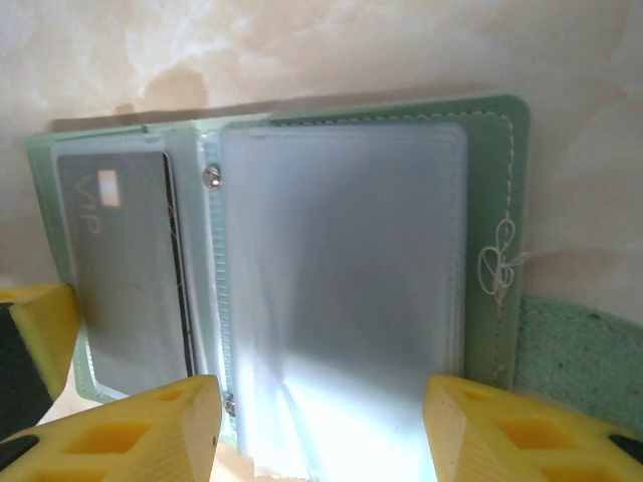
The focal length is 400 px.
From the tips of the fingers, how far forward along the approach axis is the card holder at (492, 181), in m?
0.012

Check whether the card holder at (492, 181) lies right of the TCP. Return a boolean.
True

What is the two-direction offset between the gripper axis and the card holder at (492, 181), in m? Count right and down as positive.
(0.035, -0.049)

